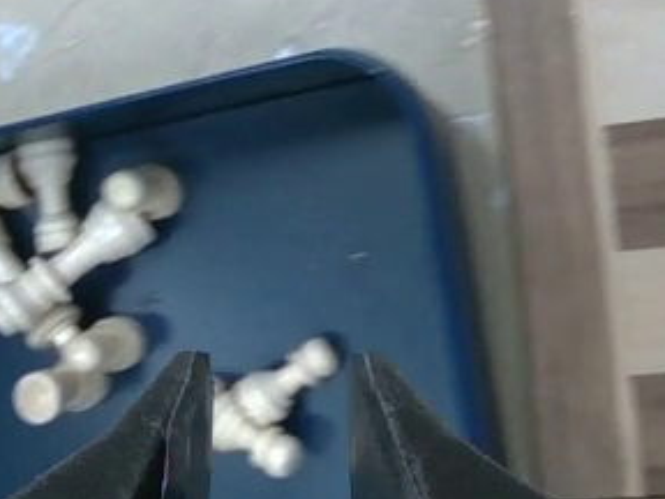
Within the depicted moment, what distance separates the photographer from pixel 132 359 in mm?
281

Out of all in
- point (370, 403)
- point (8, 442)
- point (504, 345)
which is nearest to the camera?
point (370, 403)

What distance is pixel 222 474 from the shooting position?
284 millimetres

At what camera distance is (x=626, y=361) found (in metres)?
0.238

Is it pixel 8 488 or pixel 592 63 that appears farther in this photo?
pixel 8 488

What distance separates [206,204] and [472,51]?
0.084 metres

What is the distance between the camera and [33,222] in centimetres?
29.1

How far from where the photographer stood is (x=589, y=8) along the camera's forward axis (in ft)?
0.780

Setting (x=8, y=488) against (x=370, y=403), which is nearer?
(x=370, y=403)

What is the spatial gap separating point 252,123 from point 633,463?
132mm

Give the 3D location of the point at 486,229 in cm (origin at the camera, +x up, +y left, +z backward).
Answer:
(0.5, -4.0, -26.6)

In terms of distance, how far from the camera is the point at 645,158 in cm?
23.6

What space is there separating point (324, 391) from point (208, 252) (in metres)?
0.051

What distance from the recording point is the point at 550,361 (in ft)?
0.792

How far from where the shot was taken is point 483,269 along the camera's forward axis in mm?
265

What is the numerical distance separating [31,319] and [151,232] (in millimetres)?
40

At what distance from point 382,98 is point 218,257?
0.063 meters

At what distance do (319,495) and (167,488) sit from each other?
19.0 centimetres

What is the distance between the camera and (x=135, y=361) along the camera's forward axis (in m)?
0.284

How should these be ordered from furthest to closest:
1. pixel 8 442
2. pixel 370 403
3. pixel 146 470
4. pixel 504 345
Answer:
pixel 8 442
pixel 504 345
pixel 370 403
pixel 146 470

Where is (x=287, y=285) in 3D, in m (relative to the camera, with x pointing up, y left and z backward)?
(-0.010, 0.013, -0.278)

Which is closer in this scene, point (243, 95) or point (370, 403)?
point (370, 403)

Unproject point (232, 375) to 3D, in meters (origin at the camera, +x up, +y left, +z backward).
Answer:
(-0.035, 0.029, -0.281)
